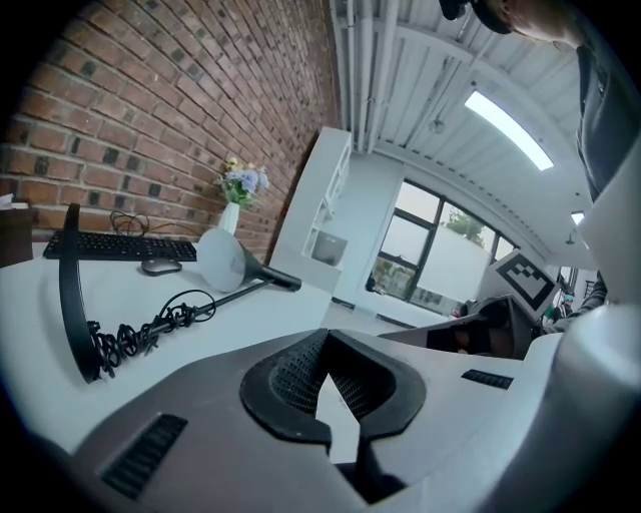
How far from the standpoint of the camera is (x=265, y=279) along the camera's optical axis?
0.402 metres

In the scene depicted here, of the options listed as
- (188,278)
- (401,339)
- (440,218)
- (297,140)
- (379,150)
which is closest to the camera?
(401,339)

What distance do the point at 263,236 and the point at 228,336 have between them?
1.022m

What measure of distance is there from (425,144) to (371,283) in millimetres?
2419

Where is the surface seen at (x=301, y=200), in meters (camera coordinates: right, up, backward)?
(-0.181, 0.461, -1.185)

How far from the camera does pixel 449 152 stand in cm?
165.5

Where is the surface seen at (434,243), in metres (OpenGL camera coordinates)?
(2.036, 0.255, -2.469)

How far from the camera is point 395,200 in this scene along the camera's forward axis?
2.270 metres

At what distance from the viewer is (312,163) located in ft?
3.773

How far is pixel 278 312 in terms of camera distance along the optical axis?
1.119ft

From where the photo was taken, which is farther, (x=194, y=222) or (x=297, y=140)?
(x=297, y=140)

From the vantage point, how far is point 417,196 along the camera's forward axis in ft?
7.927

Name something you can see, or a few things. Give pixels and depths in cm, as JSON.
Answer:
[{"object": "lamp", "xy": [225, 259], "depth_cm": 30.5}]

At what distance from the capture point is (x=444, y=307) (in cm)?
252.9

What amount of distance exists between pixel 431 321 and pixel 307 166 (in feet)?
10.455

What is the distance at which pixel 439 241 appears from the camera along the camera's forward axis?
2.454m

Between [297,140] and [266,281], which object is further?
[297,140]

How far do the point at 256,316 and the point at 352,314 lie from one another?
2204mm
